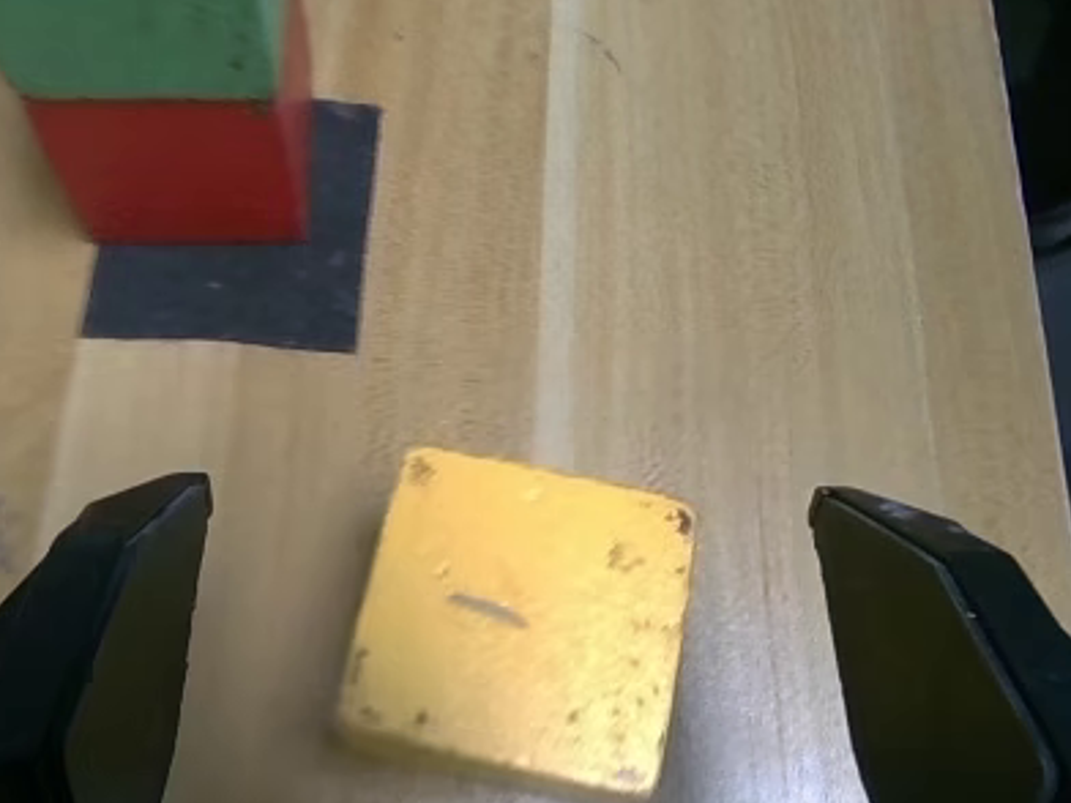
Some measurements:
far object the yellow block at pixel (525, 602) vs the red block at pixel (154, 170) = red block
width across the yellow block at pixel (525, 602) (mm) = 38
